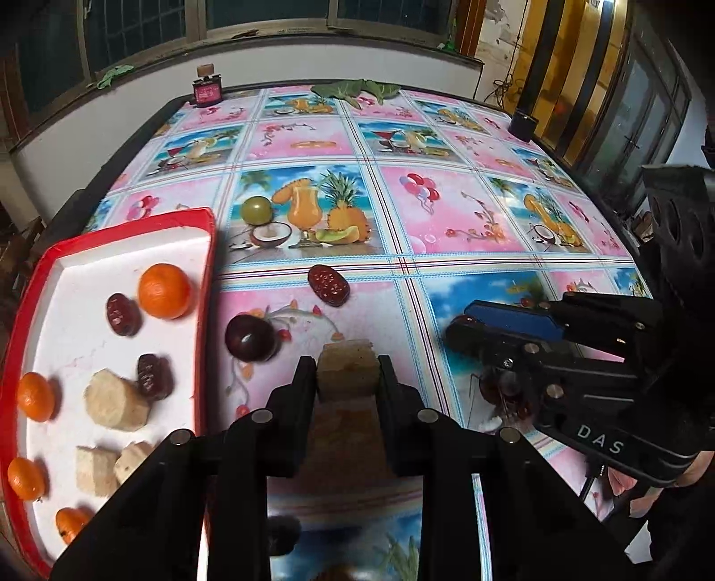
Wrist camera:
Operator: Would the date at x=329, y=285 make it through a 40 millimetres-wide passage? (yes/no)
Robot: Yes.
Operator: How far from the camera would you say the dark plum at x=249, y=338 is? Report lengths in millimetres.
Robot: 138 millimetres.
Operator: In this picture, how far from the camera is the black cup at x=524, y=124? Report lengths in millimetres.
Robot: 412 millimetres.
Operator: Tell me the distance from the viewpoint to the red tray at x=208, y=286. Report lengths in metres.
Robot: 0.154 metres.
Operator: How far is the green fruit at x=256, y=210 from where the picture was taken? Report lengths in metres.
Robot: 0.202 metres.
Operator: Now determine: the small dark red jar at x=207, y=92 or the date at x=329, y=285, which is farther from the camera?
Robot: The small dark red jar.
